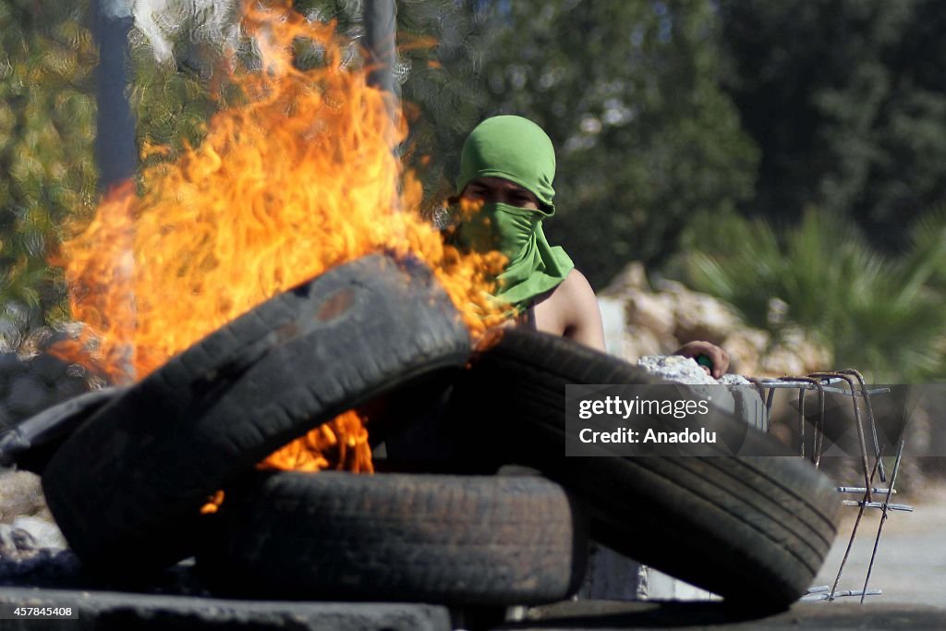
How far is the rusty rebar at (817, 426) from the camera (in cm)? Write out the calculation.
Edges: (814, 379), (812, 462)
Physical size ~ 34.0 cm
Size in the image = sqrt((814 - 812)**2 + (462 - 379)**2) = 83 px
Focal length ~ 2540 px
Depth = focal length * physical size / size in the image = 2540 * 34.0 / 83 = 1040.5 cm
